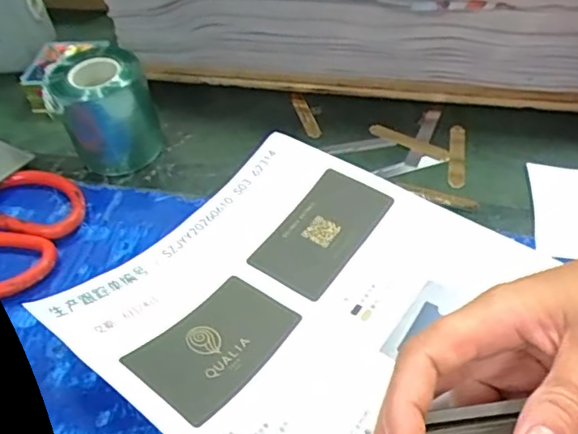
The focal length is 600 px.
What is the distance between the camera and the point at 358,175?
387mm

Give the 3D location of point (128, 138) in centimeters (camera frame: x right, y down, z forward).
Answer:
(-10.9, -5.3, 40.4)

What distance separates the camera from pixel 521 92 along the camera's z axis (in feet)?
1.38

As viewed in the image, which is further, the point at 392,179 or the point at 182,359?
the point at 392,179

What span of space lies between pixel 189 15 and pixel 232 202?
0.490 feet

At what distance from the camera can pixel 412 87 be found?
0.43 meters

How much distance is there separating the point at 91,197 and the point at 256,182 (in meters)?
0.11

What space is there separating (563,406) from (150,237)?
24.7 cm

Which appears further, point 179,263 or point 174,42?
point 174,42

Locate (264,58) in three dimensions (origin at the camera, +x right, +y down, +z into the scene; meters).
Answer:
(-0.018, -0.118, 0.445)

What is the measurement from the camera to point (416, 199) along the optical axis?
0.37 metres

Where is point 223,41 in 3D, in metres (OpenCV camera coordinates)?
(-0.049, -0.130, 0.442)

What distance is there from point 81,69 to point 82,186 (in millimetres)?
77

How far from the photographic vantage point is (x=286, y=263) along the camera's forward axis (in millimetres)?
351

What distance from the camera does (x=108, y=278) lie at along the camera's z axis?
32.7cm

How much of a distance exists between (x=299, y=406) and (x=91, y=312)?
0.376 ft

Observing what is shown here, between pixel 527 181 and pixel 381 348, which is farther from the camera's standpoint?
pixel 527 181

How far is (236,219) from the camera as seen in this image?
0.38 meters

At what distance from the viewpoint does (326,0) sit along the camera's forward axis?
0.40 m

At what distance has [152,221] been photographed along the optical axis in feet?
1.26

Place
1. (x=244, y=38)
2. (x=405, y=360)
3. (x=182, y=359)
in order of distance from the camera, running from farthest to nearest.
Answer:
(x=244, y=38) > (x=182, y=359) > (x=405, y=360)

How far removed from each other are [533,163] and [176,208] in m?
0.23

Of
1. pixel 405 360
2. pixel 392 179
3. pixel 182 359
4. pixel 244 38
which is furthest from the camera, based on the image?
pixel 244 38
